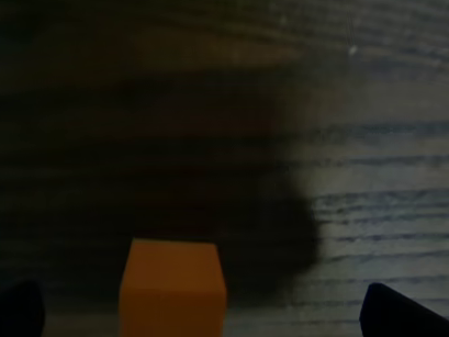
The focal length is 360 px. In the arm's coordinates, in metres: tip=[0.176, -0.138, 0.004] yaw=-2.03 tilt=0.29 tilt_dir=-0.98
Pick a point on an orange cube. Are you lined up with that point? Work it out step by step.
Orange cube: pixel (172, 302)
Going straight down, the gripper lands at: (198, 304)
Offset right in the picture: about -0.007 m
Offset up in the picture: about 0.007 m
Picture right, in the arm's axes = (cos(yaw), sin(yaw)) = (cos(-2.03), sin(-2.03)) = (-0.443, -0.896)
Picture up, in the arm's axes = (-sin(yaw), cos(yaw)) = (0.896, -0.443)
Move = offset right * picture right + offset up * picture up = -0.007 * (-0.443, -0.896) + 0.007 * (0.896, -0.443) = (0.009, 0.003) m
Target = tip + move = (0.176, -0.138) + (0.009, 0.003) = (0.185, -0.135) m
Distance to move = sqrt(0.009^2 + 0.003^2) = 0.009 m
Lined up (within 0.02 m)? 0.009 < 0.02, so yes
